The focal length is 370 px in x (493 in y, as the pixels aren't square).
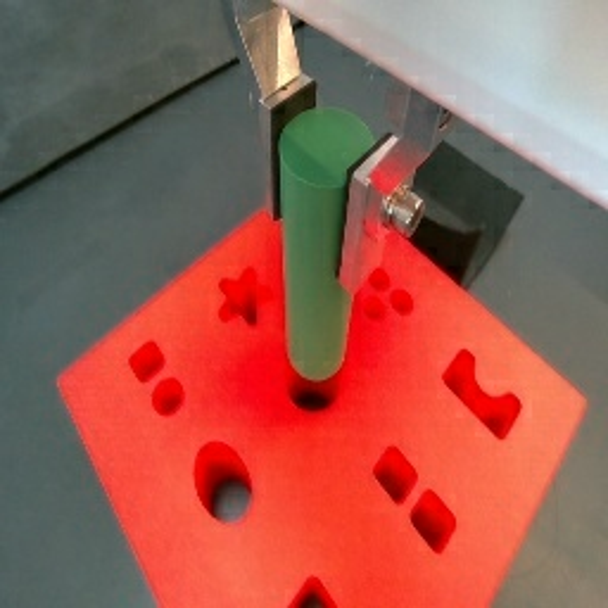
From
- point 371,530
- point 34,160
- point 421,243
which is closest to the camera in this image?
point 371,530

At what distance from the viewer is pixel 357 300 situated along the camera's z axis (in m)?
0.251

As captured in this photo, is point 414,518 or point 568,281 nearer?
point 414,518

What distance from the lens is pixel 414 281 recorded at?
25.7 centimetres

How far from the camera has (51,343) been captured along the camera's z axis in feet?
0.970

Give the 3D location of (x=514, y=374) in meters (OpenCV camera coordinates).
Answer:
(0.132, 0.031, 0.225)

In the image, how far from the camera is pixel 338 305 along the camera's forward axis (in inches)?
6.07

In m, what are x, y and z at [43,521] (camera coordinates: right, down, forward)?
(-0.162, 0.103, 0.236)

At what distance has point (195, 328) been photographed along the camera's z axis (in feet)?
0.792

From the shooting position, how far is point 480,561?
0.179 metres

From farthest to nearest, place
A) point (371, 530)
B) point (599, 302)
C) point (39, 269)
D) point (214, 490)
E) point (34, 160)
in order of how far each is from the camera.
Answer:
point (34, 160) > point (39, 269) > point (599, 302) > point (214, 490) > point (371, 530)

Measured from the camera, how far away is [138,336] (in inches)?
9.41

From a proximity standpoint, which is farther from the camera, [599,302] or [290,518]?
[599,302]

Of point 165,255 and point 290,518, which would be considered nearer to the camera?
point 290,518

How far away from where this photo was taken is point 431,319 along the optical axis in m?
0.243

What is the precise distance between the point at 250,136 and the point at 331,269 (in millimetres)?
314

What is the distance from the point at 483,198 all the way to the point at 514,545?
0.232 m

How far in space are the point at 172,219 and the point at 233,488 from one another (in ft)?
0.686

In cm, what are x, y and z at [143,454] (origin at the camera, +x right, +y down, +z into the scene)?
(-8.4, 6.1, 20.4)

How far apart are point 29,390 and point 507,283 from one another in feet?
1.278

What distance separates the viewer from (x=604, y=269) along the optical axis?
0.327 metres

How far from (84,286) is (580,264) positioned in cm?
43.9

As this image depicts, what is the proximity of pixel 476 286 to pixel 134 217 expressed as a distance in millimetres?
318
